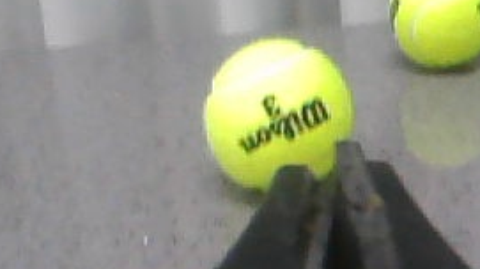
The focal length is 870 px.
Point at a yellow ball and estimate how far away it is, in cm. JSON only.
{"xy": [278, 110], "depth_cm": 37.3}
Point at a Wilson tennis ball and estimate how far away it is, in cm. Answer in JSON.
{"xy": [443, 13], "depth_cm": 52.6}
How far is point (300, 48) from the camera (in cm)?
39.8
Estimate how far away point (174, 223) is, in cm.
37.9
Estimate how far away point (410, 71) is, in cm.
55.8
